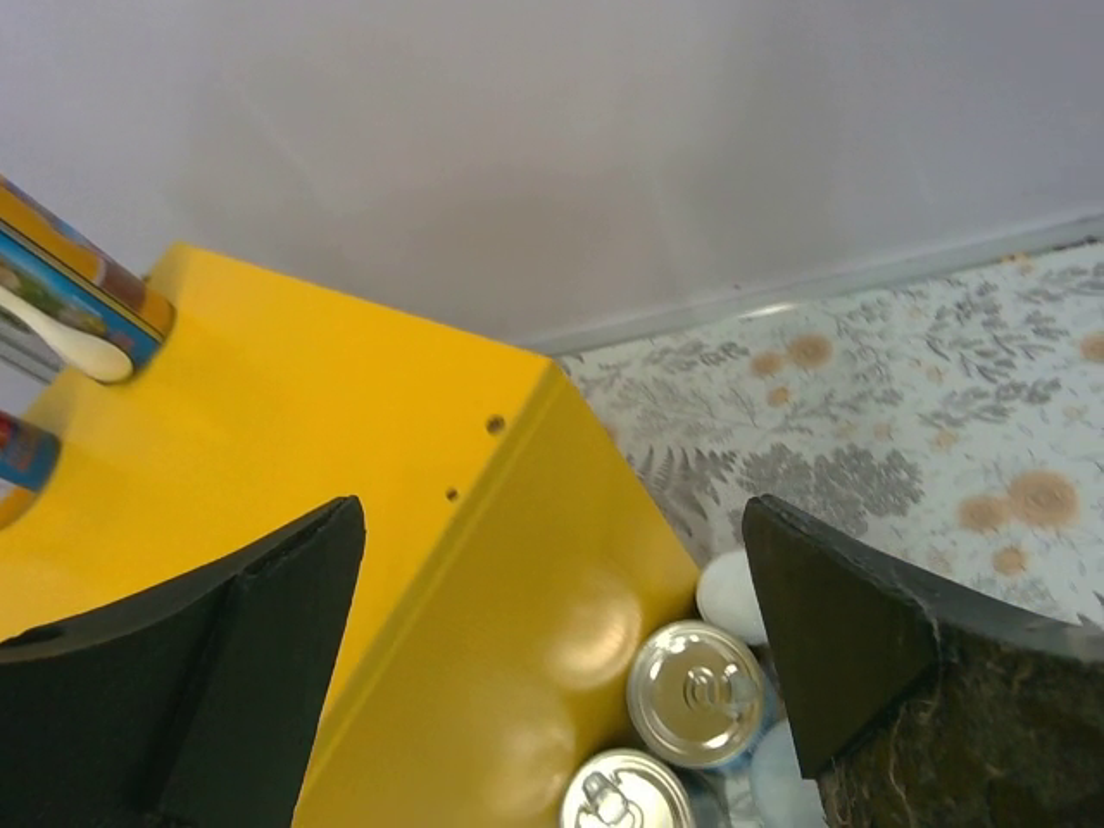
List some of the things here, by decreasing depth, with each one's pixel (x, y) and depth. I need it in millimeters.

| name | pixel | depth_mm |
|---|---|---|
| white egg | [727, 597] | 472 |
| silver tin can | [697, 696] | 418 |
| white plastic spoon | [100, 359] | 373 |
| blue and orange can | [30, 454] | 371 |
| blue and orange can | [47, 263] | 344 |
| yellow box | [514, 568] | 295 |

